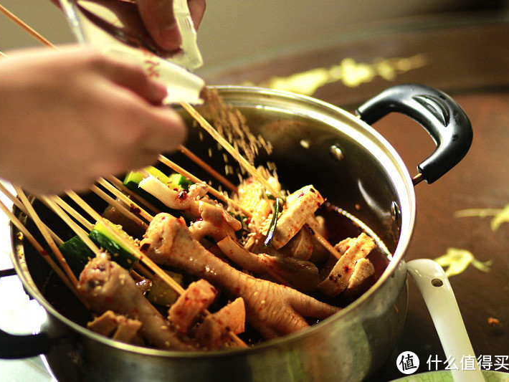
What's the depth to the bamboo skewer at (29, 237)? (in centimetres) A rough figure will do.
The bamboo skewer at (29, 237) has a depth from the camera of 48 cm.
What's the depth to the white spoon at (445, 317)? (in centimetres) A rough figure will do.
The white spoon at (445, 317) has a depth from the camera of 48 cm.
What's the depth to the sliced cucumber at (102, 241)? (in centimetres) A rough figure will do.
The sliced cucumber at (102, 241) has a depth from the camera of 49 cm.
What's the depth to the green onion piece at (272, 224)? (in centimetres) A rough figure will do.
The green onion piece at (272, 224) has a depth from the camera of 53 cm.
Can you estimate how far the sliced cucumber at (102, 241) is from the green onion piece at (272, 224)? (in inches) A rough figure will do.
distance from the green onion piece at (272, 224) to the sliced cucumber at (102, 241) is roughly 5 in
